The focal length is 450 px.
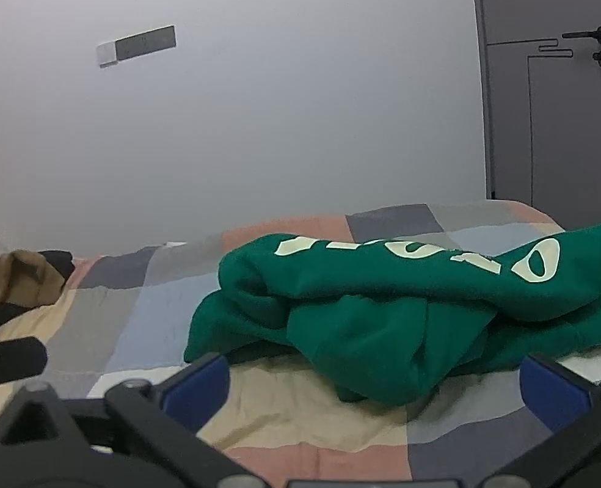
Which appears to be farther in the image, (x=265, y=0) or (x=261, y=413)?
(x=265, y=0)

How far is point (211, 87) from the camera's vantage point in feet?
5.752

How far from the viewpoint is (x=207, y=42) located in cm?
169.4

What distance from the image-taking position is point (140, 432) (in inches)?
2.86

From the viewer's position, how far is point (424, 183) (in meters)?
1.984

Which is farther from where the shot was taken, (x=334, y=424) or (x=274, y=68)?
(x=274, y=68)

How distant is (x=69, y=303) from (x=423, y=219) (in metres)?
0.621

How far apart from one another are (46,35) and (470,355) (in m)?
1.979

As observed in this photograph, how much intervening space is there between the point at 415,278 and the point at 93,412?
0.369 m

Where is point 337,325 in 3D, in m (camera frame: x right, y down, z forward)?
(0.034, 0.076, 0.416)

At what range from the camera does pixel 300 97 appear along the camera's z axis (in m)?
1.815

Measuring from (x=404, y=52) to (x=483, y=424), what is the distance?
1.773 m

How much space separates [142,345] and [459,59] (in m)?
1.827

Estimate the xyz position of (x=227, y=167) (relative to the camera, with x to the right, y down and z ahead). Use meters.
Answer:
(-0.310, -0.320, 1.867)

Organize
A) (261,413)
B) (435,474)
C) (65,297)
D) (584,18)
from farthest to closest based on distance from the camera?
(584,18)
(65,297)
(261,413)
(435,474)

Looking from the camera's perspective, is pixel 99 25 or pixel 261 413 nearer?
pixel 261 413

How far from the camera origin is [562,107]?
51.21 inches

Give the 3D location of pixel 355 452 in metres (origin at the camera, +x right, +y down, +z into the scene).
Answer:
(0.043, 0.181, 0.362)

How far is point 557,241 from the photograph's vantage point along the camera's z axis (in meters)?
0.448

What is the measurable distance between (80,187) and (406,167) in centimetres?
144.5

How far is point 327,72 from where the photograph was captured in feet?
5.888

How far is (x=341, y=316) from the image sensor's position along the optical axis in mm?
425

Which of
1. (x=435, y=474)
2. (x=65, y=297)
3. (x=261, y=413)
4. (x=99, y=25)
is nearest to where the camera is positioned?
(x=435, y=474)
